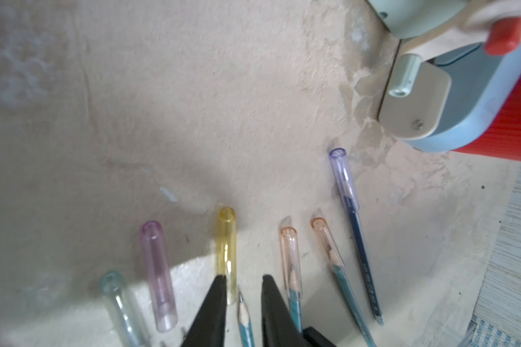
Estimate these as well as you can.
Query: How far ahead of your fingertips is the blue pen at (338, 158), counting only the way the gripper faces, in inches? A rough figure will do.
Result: 2 inches along the approach axis.
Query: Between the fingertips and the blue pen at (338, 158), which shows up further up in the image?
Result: In the image, the blue pen at (338, 158) appears further up.
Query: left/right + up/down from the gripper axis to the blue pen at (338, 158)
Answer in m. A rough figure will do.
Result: It's 0.06 metres right and 0.03 metres up in the gripper's frame.
